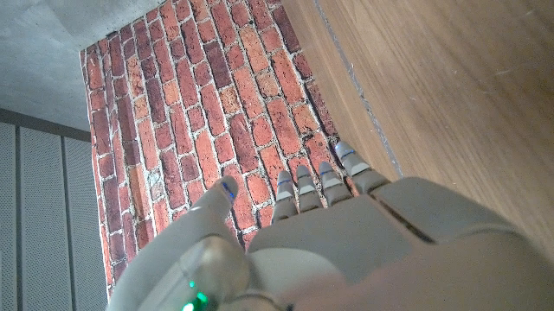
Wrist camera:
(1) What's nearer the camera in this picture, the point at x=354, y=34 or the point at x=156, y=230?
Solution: the point at x=354, y=34
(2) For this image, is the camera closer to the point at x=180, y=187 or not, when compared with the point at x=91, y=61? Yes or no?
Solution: yes
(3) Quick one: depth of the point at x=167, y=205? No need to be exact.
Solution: 26 inches
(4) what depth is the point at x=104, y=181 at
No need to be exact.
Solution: 29 inches
